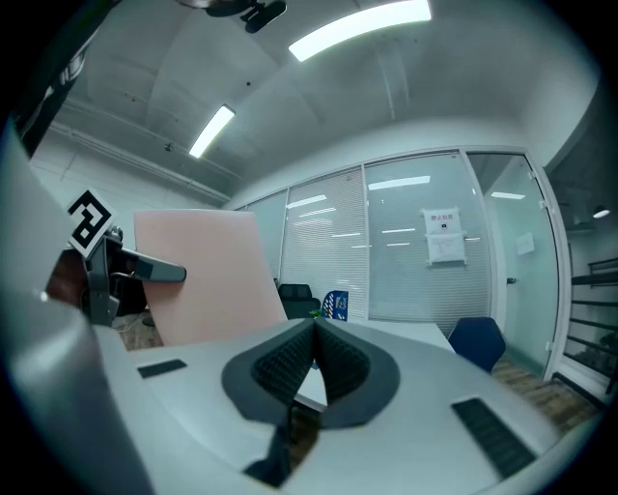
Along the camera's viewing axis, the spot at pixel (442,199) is 1.02m out.
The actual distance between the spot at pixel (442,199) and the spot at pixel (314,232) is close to 1.35m.
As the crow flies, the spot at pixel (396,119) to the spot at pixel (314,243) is 1.93m.
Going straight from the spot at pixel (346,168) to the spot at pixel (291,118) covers 1.54m.
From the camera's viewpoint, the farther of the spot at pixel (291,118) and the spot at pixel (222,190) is the spot at pixel (222,190).
